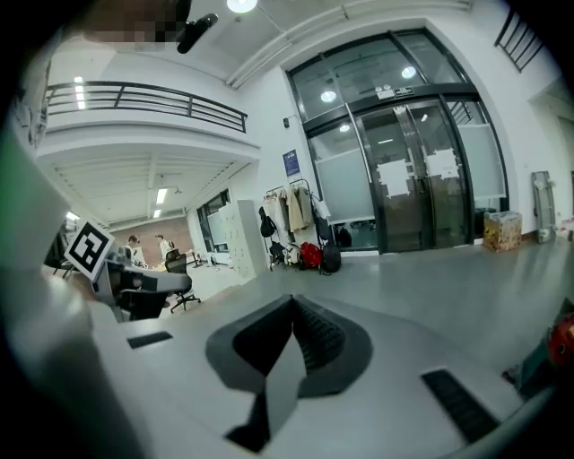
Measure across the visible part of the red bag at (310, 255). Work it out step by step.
Actual size ≈ 38.2 cm
Endpoints: (310, 244), (310, 267)
Apparent size = 267 - 244 = 23 px
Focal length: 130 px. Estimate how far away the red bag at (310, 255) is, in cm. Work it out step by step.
Distance = focal length · actual size / apparent size = 130 · 38.2 / 23 = 215.9 cm
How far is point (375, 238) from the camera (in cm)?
220.6
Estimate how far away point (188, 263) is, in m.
5.74
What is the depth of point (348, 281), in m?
1.67
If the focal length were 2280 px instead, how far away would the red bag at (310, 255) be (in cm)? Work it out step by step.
Distance = focal length · actual size / apparent size = 2280 · 38.2 / 23 = 3786.8 cm
